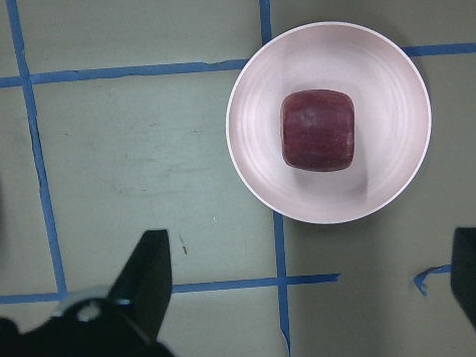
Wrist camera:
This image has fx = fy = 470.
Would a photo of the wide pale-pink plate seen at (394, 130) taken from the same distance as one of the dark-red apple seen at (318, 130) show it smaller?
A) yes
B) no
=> B
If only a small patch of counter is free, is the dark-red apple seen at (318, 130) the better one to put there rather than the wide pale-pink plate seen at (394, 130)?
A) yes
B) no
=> A
